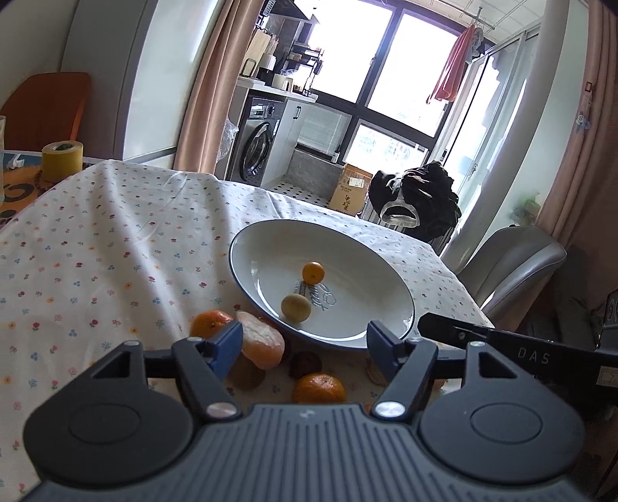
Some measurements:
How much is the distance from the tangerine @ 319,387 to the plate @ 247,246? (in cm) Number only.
17.4
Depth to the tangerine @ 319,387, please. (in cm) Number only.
18.4
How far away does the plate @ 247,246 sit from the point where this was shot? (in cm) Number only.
30.5
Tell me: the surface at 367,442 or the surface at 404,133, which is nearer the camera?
surface at 367,442
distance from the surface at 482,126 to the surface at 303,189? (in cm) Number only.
182.4
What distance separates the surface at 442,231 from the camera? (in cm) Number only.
116.7
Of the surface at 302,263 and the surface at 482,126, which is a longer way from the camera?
surface at 482,126
